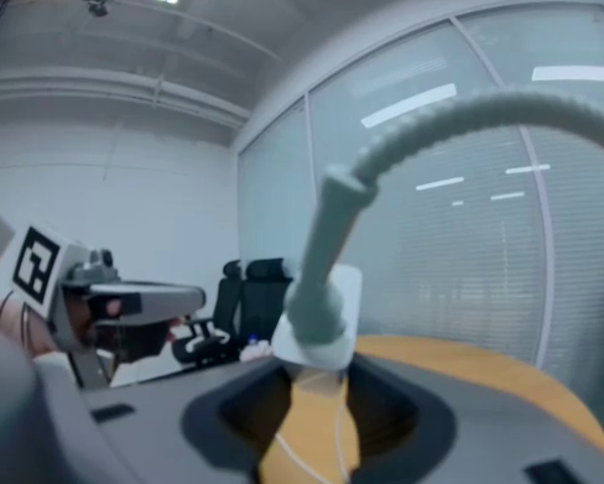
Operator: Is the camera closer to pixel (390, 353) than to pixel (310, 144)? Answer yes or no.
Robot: Yes
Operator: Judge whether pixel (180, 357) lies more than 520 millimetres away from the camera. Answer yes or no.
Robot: Yes
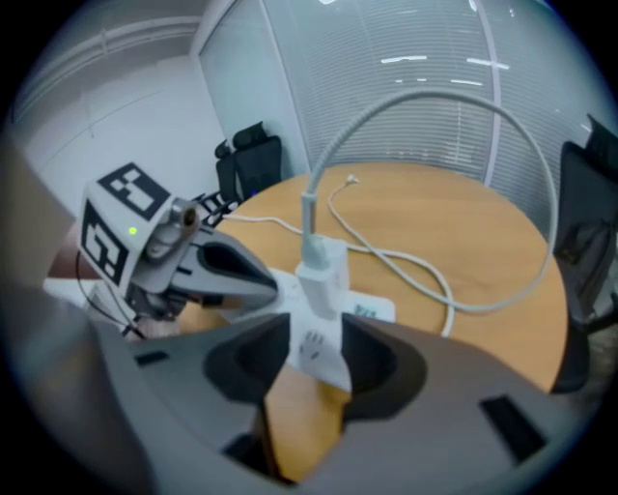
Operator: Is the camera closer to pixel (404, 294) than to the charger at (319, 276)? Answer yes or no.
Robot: No
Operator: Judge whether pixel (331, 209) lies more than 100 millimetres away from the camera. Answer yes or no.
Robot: Yes
